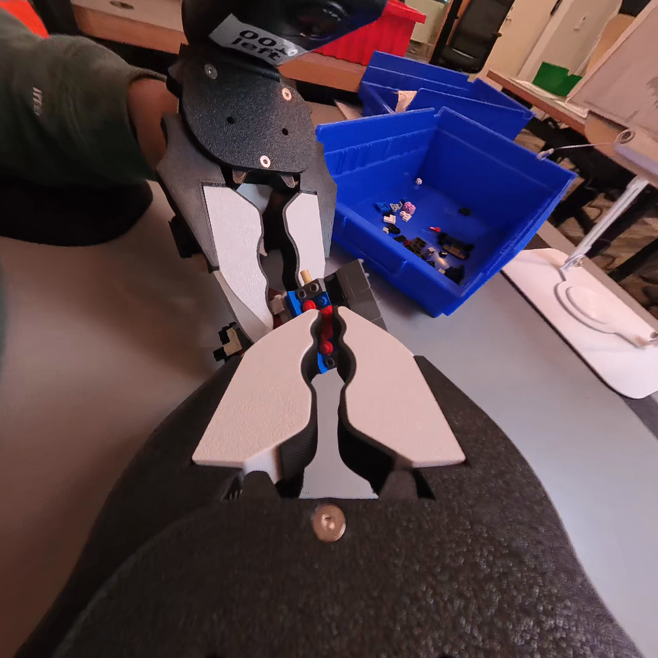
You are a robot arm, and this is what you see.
Depth estimate for the blue brick seen at (322,301), please.
A) 25 centimeters
B) 15 centimeters
B)
How far away does the white flat stand seen at (587,313) sit from the point where this was shot?
A) 132 centimeters
B) 18 centimeters
C) 34 centimeters
D) 67 centimeters
C)
Answer this for the image: the spot at pixel (135,92) closer to the camera than the blue bin seen at (463,171)?
A) Yes
B) No
A)
Compare the spot at pixel (423,153) with the spot at pixel (624,425): which one is closer to the camera?
A) the spot at pixel (624,425)
B) the spot at pixel (423,153)
A)
ok so the spot at pixel (267,222) and the spot at pixel (423,3), which one is further away from the camera in this shot
A) the spot at pixel (267,222)
B) the spot at pixel (423,3)
B)
Camera distance of the spot at pixel (21,24)?
A) 20 centimeters
B) 6 centimeters
C) 35 centimeters
D) 11 centimeters
A)
